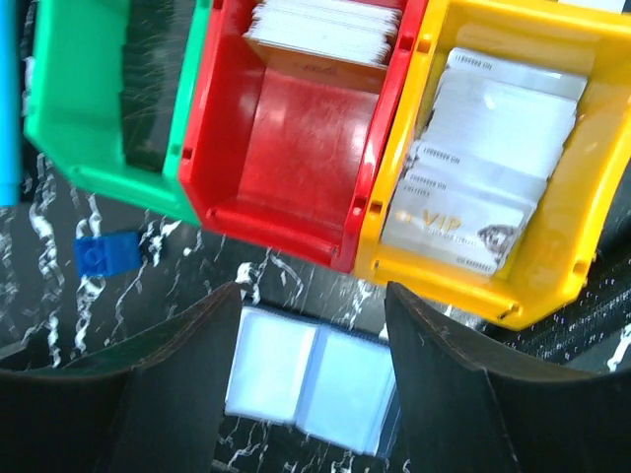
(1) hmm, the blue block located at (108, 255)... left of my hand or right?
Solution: Going by the photo, left.
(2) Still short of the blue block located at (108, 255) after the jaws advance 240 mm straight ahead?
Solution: Nope
